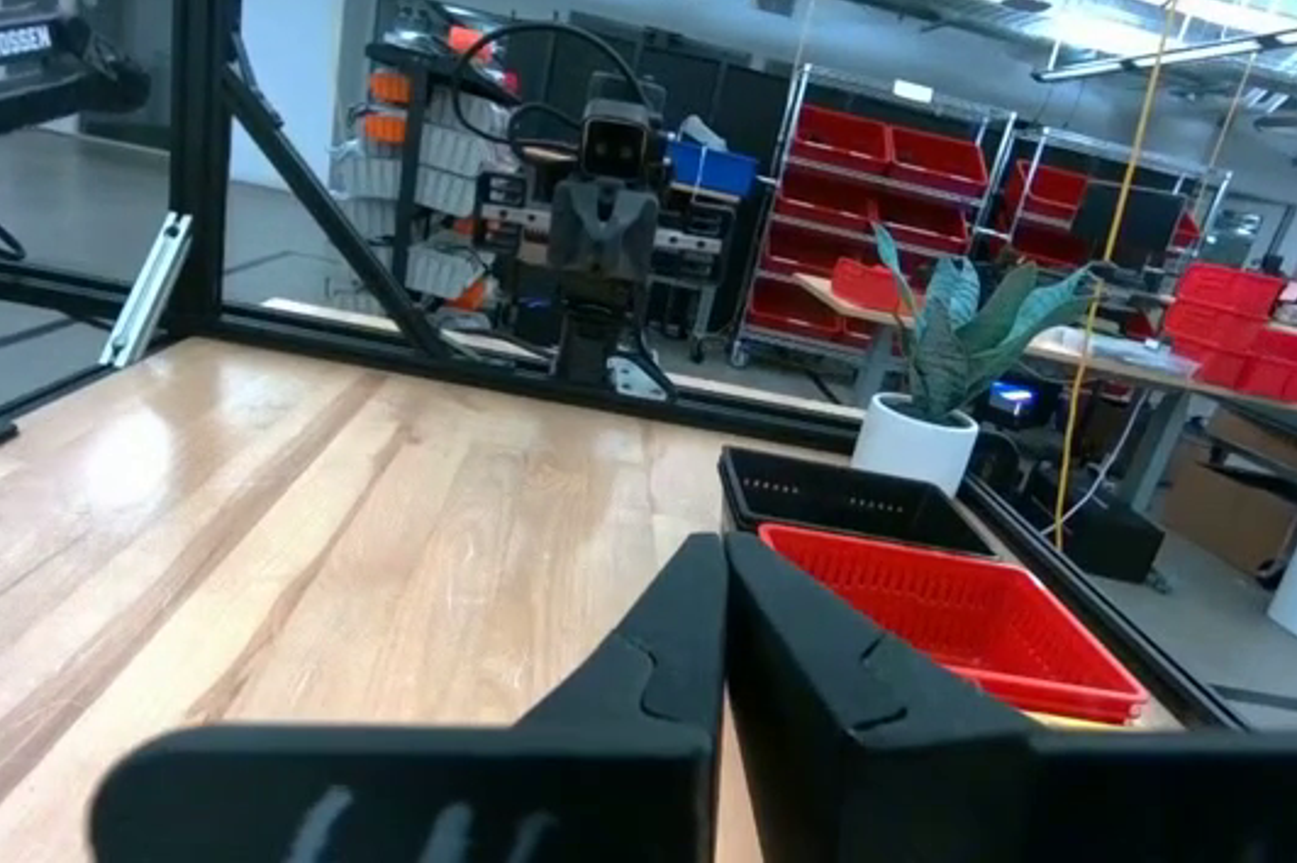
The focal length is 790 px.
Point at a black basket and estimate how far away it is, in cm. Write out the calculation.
Pixel: (798, 493)
Edges: (722, 486), (974, 532)
Size in the image = √((974 - 722)² + (532 - 486)²) = 256 px
Actual size ≈ 16.4 cm
Distance from the camera = focal length × actual size / size in the image = 790 × 16.4 / 256 = 50.6 cm
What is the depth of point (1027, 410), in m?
3.287
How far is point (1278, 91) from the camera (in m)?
4.231
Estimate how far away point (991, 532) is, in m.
0.654
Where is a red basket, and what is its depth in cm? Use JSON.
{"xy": [971, 610], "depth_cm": 42.0}
